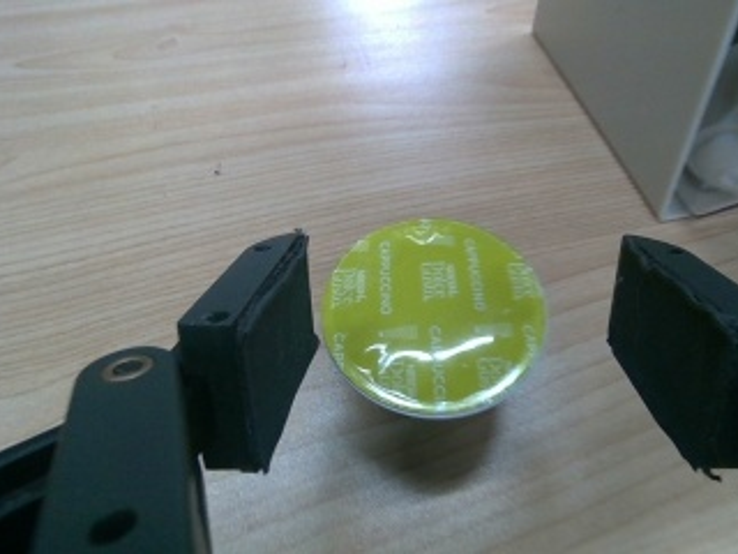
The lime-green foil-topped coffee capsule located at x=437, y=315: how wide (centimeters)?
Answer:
5.2
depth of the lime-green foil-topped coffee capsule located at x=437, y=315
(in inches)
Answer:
4.6
